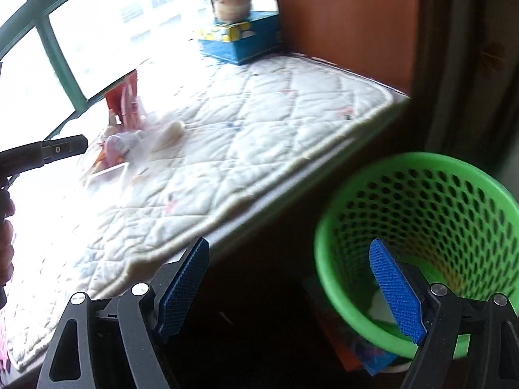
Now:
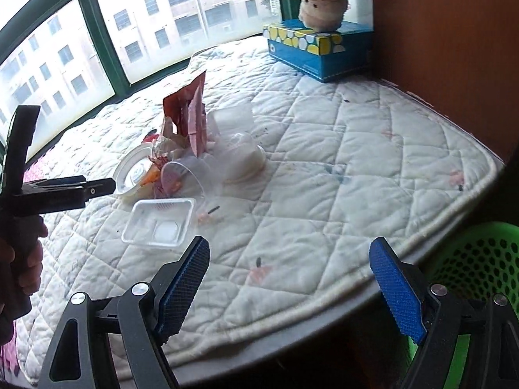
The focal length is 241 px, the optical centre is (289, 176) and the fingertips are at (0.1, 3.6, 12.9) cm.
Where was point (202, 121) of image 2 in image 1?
[136, 106]
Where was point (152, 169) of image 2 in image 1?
[101, 152]
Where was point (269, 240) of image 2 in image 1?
[179, 181]
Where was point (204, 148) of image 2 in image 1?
[135, 125]
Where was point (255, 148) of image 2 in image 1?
[175, 121]
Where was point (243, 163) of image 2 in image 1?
[166, 133]
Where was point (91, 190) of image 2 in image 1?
[56, 148]
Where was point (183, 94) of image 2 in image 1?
[121, 90]
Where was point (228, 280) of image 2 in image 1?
[150, 216]
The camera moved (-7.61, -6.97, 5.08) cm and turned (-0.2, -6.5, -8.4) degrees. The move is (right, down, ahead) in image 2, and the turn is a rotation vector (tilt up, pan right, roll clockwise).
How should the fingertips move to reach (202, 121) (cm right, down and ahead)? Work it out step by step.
Same point in image 1: (136, 106)
Lens distortion: too large to triangulate
Depth ≈ 24.4 cm
Right of the camera ≈ -9.4 cm
Down from the camera ≈ -5.9 cm
Offset = (right, down, depth) − fingertips = (-9.4, -5.9, 24.4) − (0.1, 3.6, 12.9) = (-9.5, -9.5, 11.5) cm
If I closed now, would that point be between the fingertips? no
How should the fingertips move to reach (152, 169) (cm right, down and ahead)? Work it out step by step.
Same point in image 1: (101, 152)
Lens distortion: too large to triangulate
Depth ≈ 27.2 cm
Right of the camera ≈ -17.5 cm
Down from the camera ≈ -0.9 cm
Offset = (right, down, depth) − fingertips = (-17.5, -0.9, 27.2) − (0.1, 3.6, 12.9) = (-17.6, -4.5, 14.3) cm
If I closed now, would that point be between the fingertips? no
